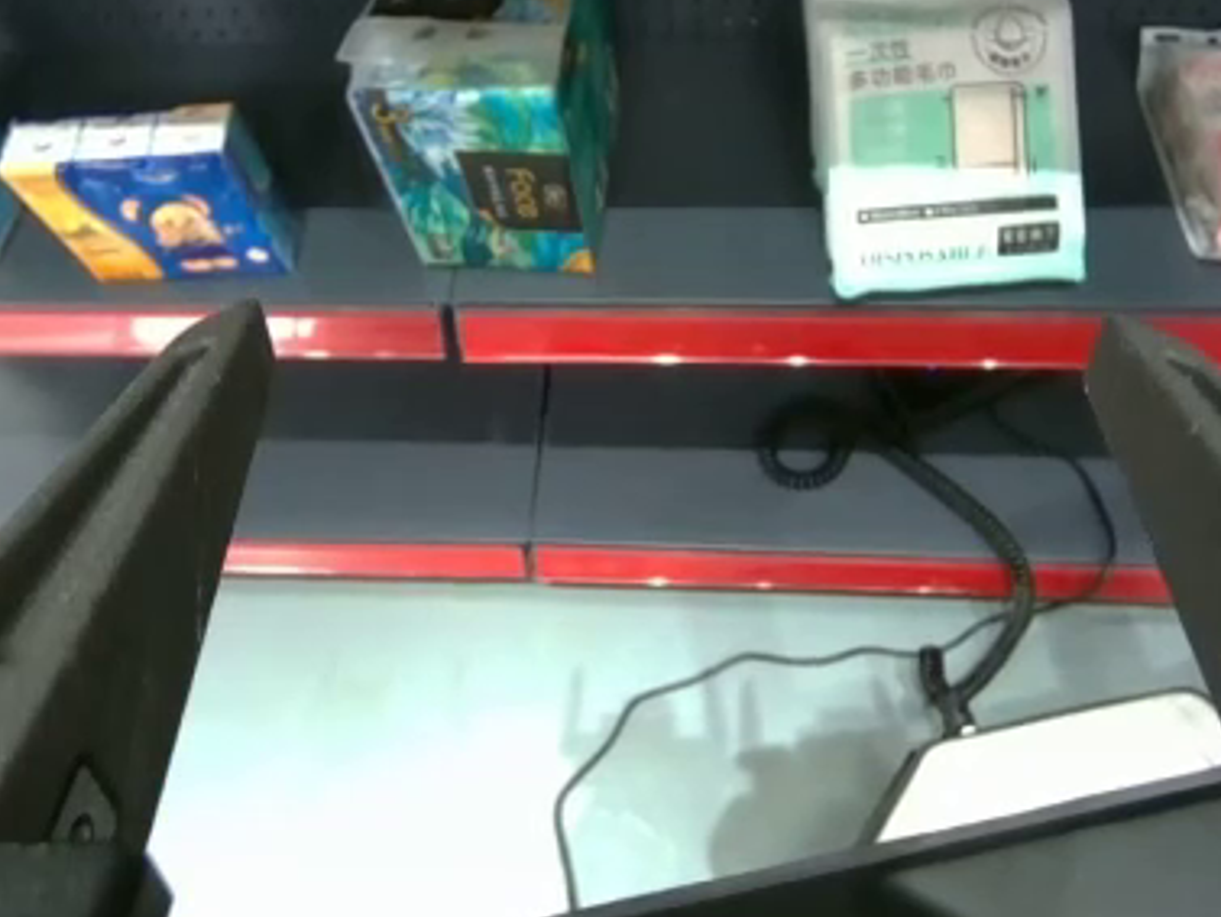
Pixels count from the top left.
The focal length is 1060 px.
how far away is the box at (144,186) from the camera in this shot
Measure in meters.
Depth: 0.700 m.
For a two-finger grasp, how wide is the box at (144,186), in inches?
The box at (144,186): about 6.4 in.
